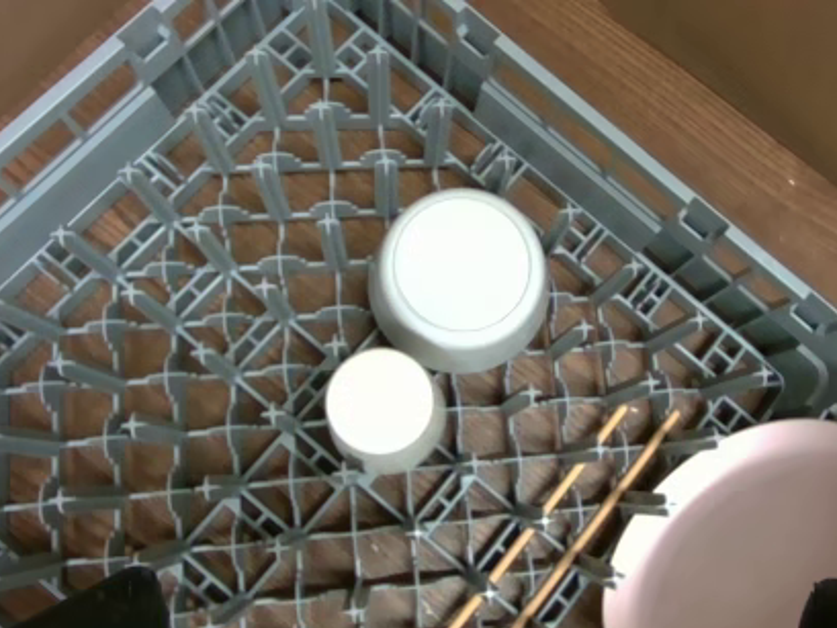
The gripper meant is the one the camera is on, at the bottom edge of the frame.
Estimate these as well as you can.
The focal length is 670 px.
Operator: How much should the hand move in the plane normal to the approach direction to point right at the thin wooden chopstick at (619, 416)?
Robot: 94 mm right / 166 mm down
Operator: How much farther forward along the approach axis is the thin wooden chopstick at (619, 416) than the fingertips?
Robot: 340 mm
